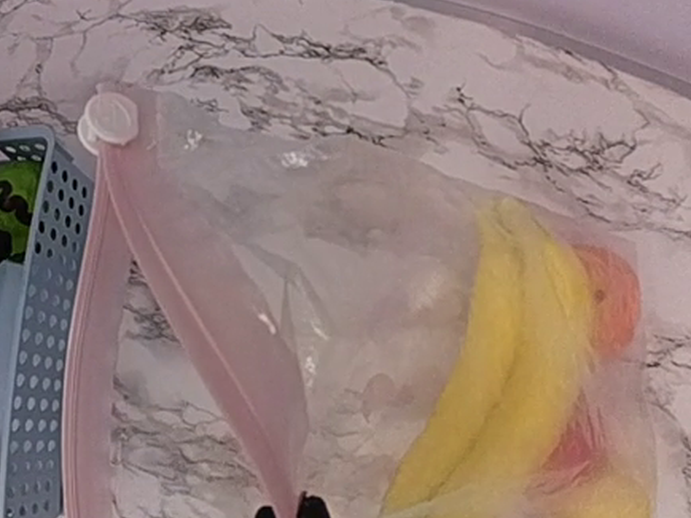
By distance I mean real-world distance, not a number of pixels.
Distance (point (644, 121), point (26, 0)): 24.8 in
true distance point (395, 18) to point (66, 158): 11.4 in
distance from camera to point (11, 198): 12.9 in
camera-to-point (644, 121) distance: 15.2 in
